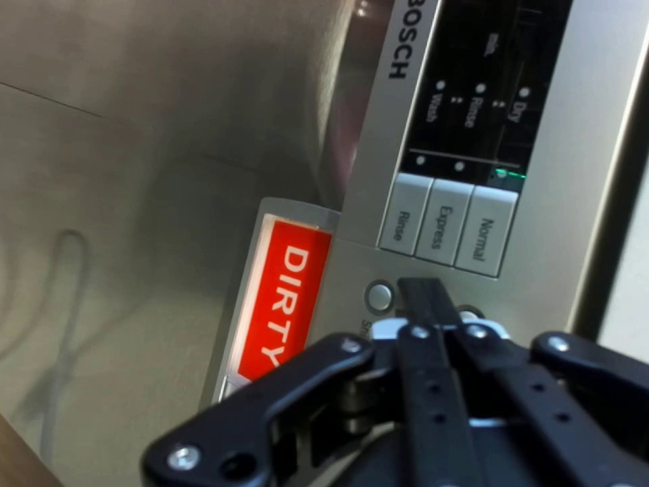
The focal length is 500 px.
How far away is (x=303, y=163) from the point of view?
0.237 m

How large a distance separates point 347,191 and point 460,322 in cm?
8.6

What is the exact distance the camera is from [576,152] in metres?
0.162

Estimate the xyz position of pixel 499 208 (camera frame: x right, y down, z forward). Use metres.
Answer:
(0.061, -0.012, 0.171)

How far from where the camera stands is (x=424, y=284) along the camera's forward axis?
0.159 m

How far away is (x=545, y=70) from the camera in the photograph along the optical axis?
6.68 inches

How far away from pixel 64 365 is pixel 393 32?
307 mm

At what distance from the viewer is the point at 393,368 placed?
0.121m

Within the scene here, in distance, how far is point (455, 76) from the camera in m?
0.185

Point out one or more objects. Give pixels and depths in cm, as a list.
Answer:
- dark display (485, 74): 17.9 cm
- round button (380, 297): 19.1 cm
- red DIRTY sign (284, 298): 22.8 cm
- Rinse (402, 216): 18.9 cm

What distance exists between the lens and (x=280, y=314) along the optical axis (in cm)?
22.8

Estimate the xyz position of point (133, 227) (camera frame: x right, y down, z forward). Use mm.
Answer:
(-121, -10, 316)

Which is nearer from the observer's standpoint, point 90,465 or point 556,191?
point 556,191

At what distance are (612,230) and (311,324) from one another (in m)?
0.119

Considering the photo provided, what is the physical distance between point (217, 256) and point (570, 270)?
6.77 inches

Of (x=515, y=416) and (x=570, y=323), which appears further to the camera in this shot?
(x=570, y=323)

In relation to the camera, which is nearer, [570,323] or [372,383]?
[372,383]

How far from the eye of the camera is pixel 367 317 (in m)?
0.193
